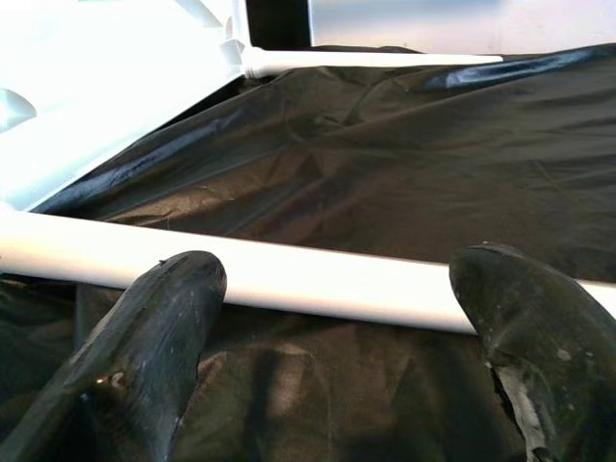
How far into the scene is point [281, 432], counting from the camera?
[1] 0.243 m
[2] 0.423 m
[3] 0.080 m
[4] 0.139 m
4

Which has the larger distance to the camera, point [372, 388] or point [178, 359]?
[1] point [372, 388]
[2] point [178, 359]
1

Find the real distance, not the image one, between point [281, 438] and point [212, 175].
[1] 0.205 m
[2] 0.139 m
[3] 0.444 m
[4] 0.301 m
1

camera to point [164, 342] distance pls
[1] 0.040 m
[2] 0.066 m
2

